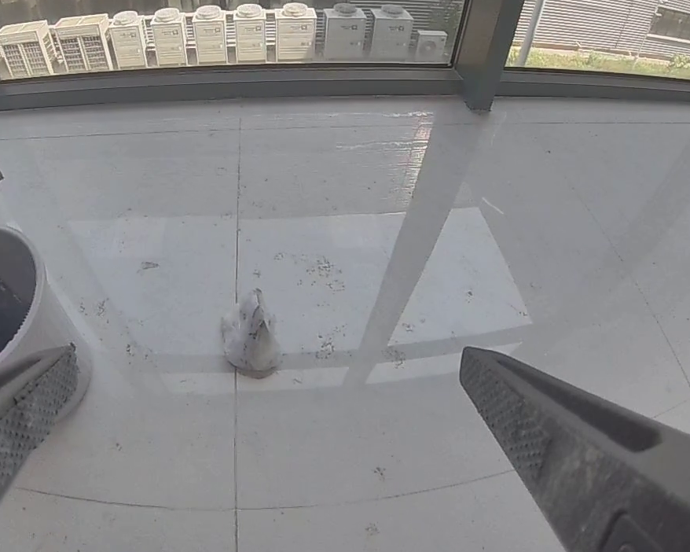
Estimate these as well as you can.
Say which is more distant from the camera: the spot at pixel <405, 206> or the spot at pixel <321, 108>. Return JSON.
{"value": "spot at pixel <321, 108>"}

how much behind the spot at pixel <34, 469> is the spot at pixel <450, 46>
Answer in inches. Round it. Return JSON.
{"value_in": 23}

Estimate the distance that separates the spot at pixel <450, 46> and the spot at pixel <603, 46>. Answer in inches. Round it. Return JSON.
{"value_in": 23}

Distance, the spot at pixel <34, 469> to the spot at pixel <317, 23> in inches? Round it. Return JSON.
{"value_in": 45}

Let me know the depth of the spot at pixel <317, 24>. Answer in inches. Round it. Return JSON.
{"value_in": 37}

